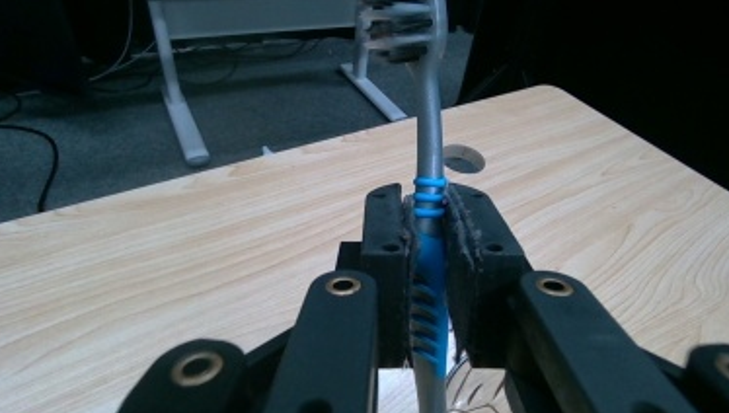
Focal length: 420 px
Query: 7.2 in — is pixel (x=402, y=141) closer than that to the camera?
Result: No
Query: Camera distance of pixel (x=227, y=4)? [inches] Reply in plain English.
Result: The range from the camera to pixel (x=227, y=4) is 56.6 in.
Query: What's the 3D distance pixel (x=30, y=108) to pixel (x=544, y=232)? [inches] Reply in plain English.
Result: distance from pixel (x=30, y=108) to pixel (x=544, y=232) is roughly 69.1 in
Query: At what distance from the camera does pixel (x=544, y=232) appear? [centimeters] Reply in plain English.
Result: Pixel (x=544, y=232) appears at a camera distance of 37.7 cm.
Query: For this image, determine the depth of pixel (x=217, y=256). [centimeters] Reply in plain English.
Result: Pixel (x=217, y=256) lies at roughly 32.3 cm from the camera.
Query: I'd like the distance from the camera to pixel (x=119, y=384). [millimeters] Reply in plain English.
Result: From the viewpoint of this photo, pixel (x=119, y=384) is 250 mm away.
